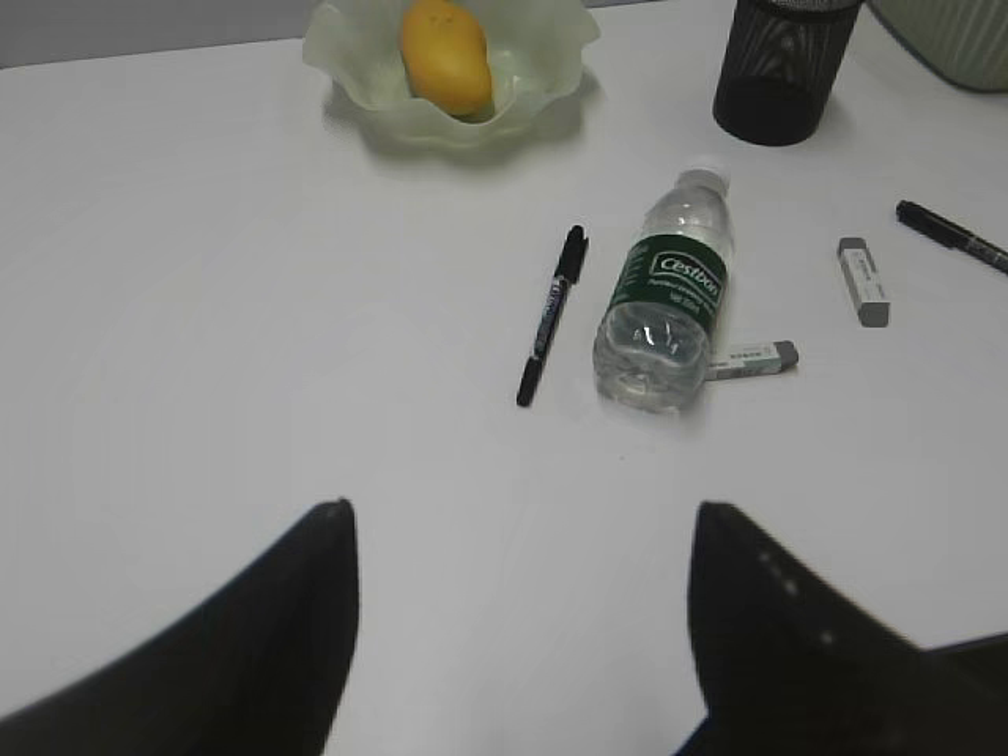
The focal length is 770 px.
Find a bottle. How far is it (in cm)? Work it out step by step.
Pixel: (652, 339)
Endpoints: (622, 272), (721, 300)
Size in pixels = √((721 − 622)² + (300 − 272)²) = 103 px
Real size ≈ 5.4 cm
Depth = focal length × real size ÷ size in pixels = 770 × 5.4 ÷ 103 = 40.4 cm
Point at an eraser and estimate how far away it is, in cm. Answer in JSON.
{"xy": [862, 279], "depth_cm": 46.4}
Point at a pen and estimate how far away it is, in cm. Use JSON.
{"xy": [572, 259], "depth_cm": 48.0}
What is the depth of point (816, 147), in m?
0.561
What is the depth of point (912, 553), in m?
0.367
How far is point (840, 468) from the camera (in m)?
0.395
